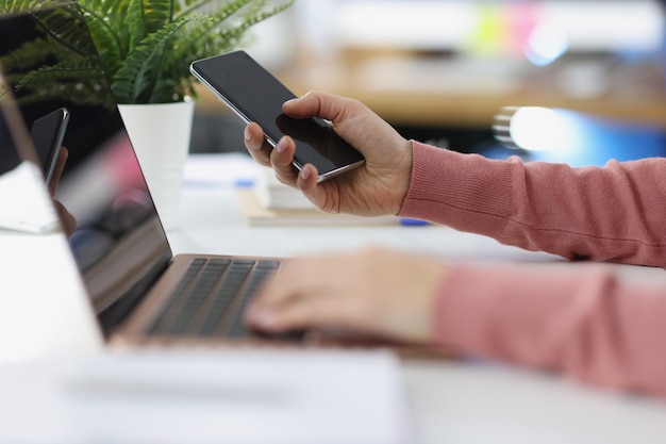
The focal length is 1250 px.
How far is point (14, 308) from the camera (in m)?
1.017
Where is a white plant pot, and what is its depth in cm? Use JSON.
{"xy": [162, 150], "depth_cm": 127.0}
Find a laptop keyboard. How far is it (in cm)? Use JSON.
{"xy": [213, 298], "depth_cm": 95.8}
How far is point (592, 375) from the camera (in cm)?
87.1
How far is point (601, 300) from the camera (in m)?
0.877
